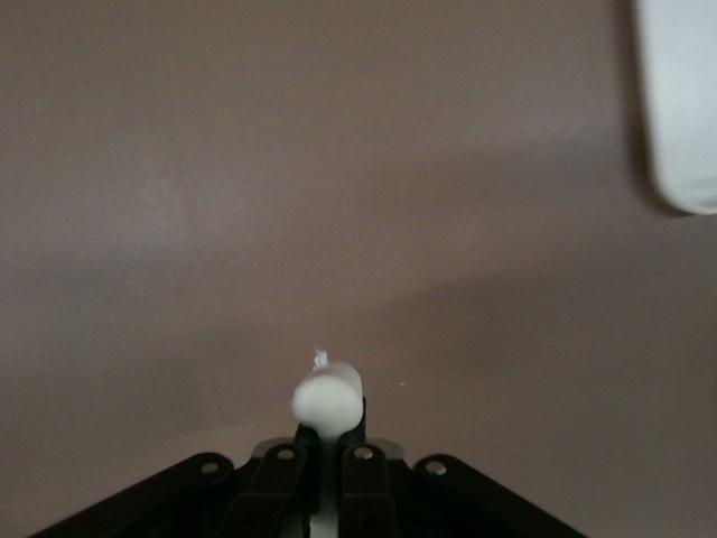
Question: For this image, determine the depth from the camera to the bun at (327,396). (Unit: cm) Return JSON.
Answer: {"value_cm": 13.4}

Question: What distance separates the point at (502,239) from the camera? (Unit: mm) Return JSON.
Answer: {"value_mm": 270}

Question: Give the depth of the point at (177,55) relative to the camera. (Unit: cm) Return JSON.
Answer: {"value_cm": 25.2}

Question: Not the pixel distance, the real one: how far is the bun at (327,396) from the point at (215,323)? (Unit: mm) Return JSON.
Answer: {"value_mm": 170}

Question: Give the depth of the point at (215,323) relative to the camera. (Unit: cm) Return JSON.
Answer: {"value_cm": 28.1}

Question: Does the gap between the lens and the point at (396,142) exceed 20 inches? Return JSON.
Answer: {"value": false}

